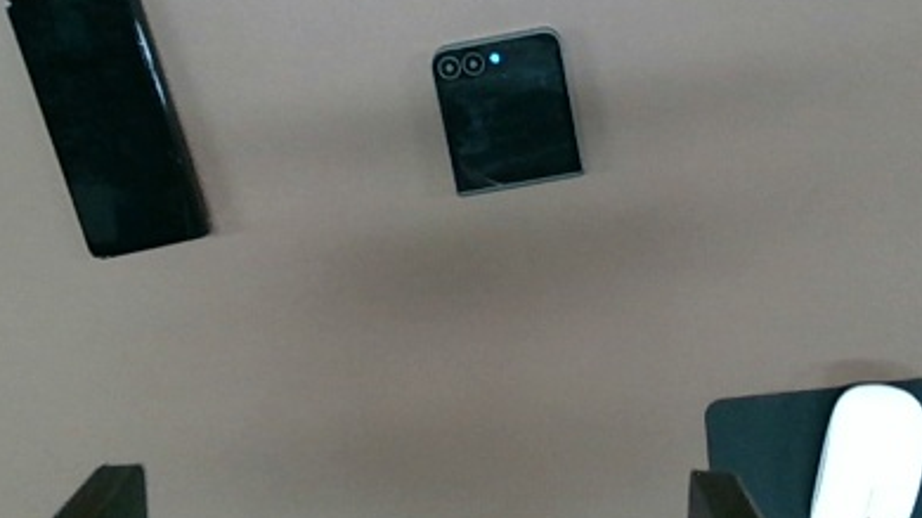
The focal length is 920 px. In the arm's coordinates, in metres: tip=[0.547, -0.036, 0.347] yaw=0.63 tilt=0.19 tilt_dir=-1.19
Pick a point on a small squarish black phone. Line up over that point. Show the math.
Small squarish black phone: pixel (504, 114)
Going straight down, the gripper lands at: (487, 87)
Error right in the picture ≈ 0.009 m
Error up in the picture ≈ -0.015 m
Picture right, in the arm's axes = (cos(yaw), sin(yaw)) = (cos(0.63), sin(0.63)) = (0.808, 0.589)
Picture up, in the arm's axes = (-sin(yaw), cos(yaw)) = (-0.589, 0.808)
Move = error right × picture right + error up × picture up = 0.009 × (0.808, 0.589) + (-0.015) × (-0.589, 0.808) = (0.016, -0.007) m
Target = tip + move = (0.547, -0.036) + (0.016, -0.007) = (0.563, -0.043) m
Distance to move = √(0.016² + (-0.007)²) = 0.017 m
Lined up to begin with (within 0.02 m)? 0.017 < 0.02, so yes
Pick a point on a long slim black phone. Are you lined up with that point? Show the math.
Long slim black phone: pixel (107, 109)
Going straight down, the gripper lands at: (487, 87)
Error right in the picture ≈ -0.212 m
Error up in the picture ≈ -0.009 m
Picture right, in the arm's axes = (cos(yaw), sin(yaw)) = (cos(0.63), sin(0.63)) = (0.808, 0.589)
Picture up, in the arm's axes = (-sin(yaw), cos(yaw)) = (-0.589, 0.808)
Move = error right × picture right + error up × picture up = -0.212 × (0.808, 0.589) + (-0.009) × (-0.589, 0.808) = (-0.166, -0.132) m
Target = tip + move = (0.547, -0.036) + (-0.166, -0.132) = (0.381, -0.168) m
Distance to move = √((-0.166)² + (-0.132)²) = 0.212 m
Lined up (within 0.02 m)? 0.212 ≥ 0.02, so no
